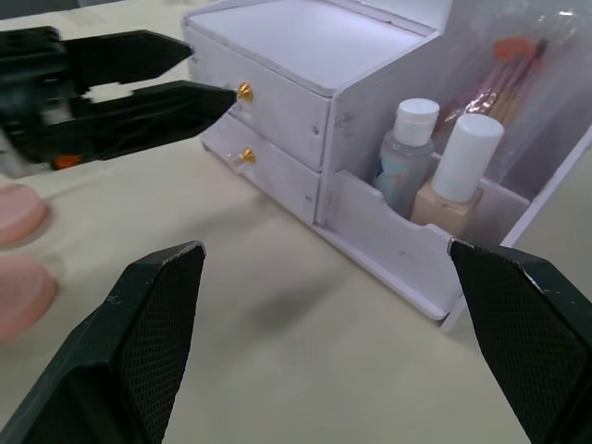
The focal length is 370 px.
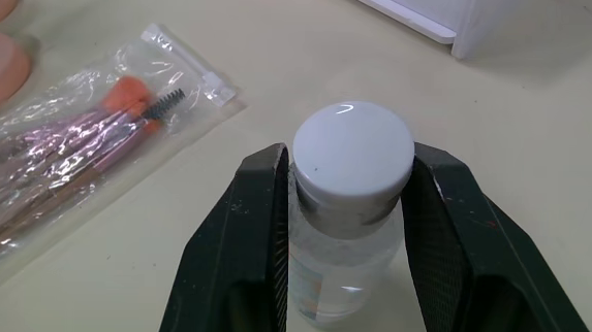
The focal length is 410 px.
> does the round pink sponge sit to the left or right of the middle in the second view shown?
left
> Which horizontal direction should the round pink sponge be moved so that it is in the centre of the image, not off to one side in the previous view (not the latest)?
right
